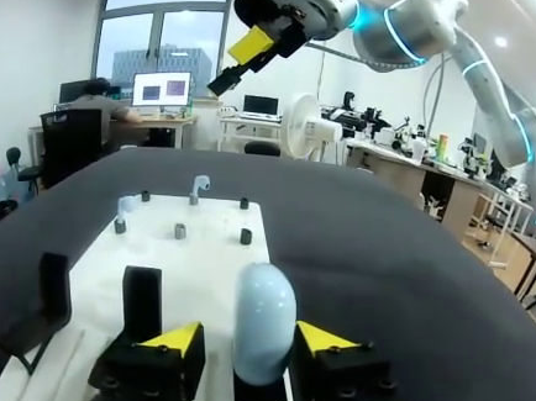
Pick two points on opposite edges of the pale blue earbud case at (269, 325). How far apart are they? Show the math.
True size ≈ 2.3 cm
Edges: (234, 324), (295, 326)
Apparent size = √((295 − 234)² + (326 − 324)²) = 61 px
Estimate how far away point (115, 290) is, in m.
0.156
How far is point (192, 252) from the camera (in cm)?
21.2
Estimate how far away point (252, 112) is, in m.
2.228
